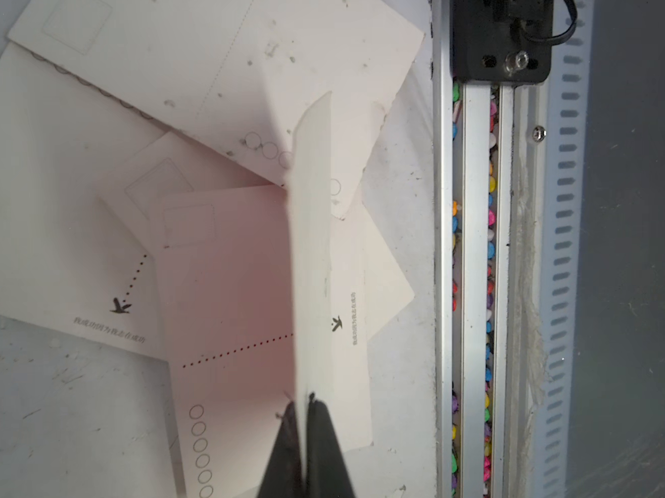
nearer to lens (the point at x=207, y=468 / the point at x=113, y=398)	the point at x=113, y=398
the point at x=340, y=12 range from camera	16.5 centimeters
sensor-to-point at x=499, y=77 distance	20.5 centimeters
